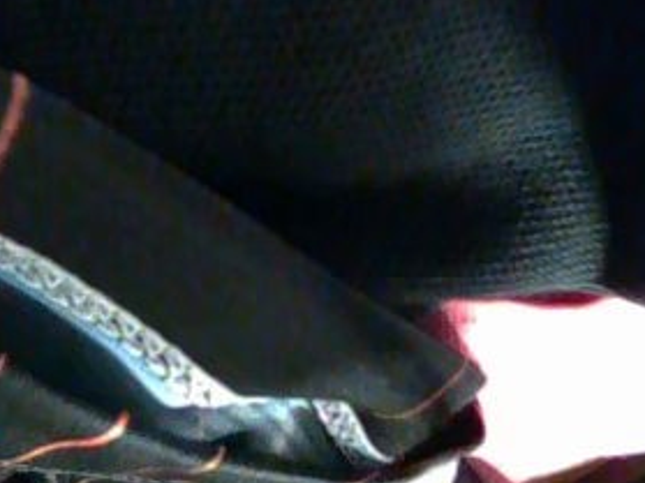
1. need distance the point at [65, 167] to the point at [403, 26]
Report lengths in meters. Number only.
0.026
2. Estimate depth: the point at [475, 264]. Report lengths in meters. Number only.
0.065
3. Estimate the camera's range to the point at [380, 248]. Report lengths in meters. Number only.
0.064
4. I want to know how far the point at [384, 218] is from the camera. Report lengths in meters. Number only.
0.063
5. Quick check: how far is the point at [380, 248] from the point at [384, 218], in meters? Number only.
0.003
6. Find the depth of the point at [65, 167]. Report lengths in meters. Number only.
0.053
